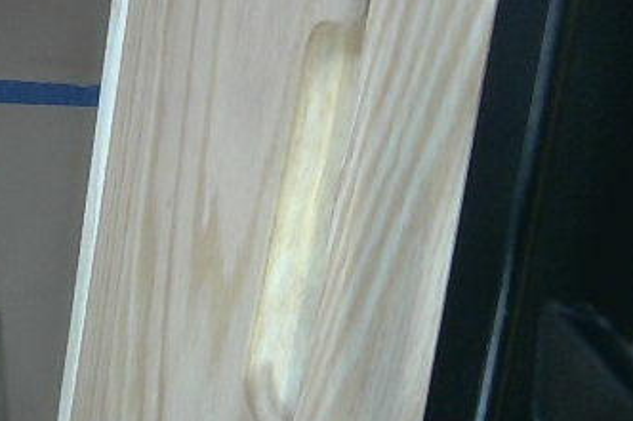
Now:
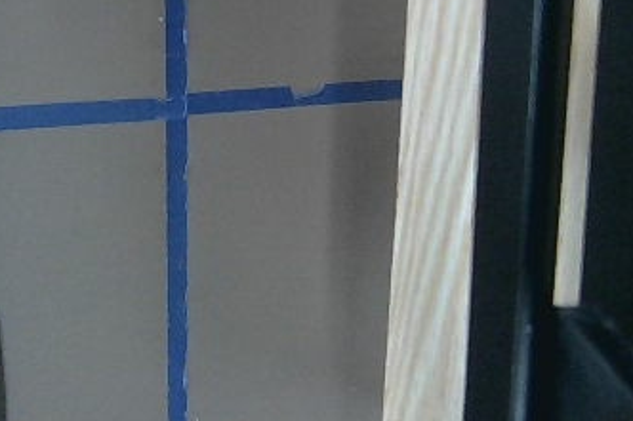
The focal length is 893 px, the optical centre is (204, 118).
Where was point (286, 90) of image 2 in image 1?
out of view
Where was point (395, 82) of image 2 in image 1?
[43, 89]
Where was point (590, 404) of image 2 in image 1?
on the gripper
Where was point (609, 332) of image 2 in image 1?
on the gripper
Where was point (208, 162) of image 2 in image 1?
out of view
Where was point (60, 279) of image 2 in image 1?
out of view
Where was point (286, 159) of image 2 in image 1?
out of view
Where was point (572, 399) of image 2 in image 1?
on the gripper
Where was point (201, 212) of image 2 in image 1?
out of view
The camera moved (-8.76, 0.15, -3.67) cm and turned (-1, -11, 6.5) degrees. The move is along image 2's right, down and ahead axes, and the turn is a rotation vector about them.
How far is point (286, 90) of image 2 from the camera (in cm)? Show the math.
In image 1: out of view, so can't triangulate
Depth ≈ 41.0 cm
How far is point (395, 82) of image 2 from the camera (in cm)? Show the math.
In image 1: (43, 89)
Lens distortion: small
Without the rotation = (43, 89) rotated by (1, 11, -6.5) degrees = (213, 82)
Disparity in x = 213 - 395 = -182 px
Pixels from centre = 213 - 204 = 9 px
Depth = (focal length · move right - pixels from centre · move ahead) / disparity = (893 · (-8.76) - 9 · (-3.67)) / (-182) = (-7822.68 - (-33.03)) / (-182) = -7789.65 / (-182) = 42.8 cm
